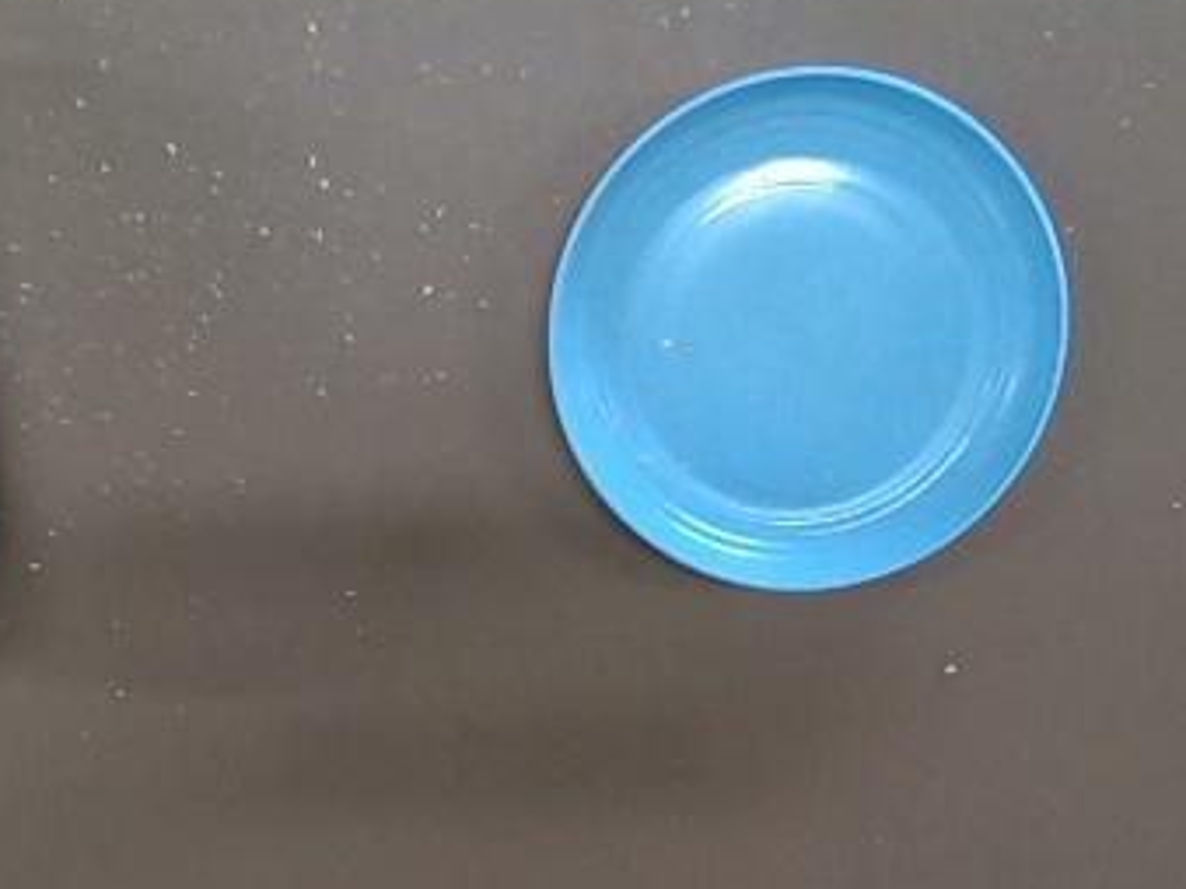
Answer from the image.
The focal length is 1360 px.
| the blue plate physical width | 19.7 cm |
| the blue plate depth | 52.9 cm |
